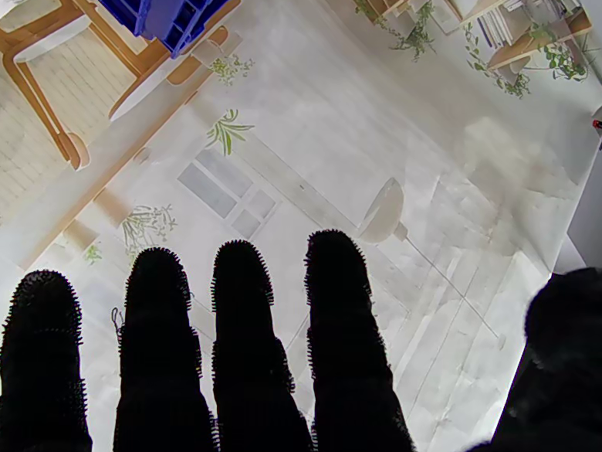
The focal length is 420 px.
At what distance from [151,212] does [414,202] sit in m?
0.48

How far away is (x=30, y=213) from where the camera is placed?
481mm

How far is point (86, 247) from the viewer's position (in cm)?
53.2

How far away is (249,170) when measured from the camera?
67.2cm

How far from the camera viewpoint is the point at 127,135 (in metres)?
0.58

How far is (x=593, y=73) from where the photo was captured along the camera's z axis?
1.27 metres

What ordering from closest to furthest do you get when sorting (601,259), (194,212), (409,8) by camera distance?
(194,212), (409,8), (601,259)

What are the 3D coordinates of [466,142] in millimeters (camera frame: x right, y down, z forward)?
(342, -175, 915)

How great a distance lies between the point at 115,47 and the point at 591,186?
1915mm

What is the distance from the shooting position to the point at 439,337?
0.80 meters

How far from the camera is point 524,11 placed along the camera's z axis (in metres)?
1.10

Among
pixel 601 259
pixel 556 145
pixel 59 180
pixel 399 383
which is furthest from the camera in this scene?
pixel 601 259

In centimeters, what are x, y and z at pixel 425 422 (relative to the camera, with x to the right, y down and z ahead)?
(21.3, 34.0, 76.4)

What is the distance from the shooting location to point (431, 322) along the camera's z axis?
2.614 ft

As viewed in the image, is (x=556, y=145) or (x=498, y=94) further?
(x=556, y=145)

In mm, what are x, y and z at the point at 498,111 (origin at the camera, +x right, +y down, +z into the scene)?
(447, -261, 1002)

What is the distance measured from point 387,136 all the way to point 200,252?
426mm

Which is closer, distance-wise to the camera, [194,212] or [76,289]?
[76,289]

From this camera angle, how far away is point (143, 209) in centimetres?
58.2

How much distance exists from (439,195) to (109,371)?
0.65 meters

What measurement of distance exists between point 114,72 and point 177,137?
0.13 metres

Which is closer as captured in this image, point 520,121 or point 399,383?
point 399,383

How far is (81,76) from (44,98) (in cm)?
6.4
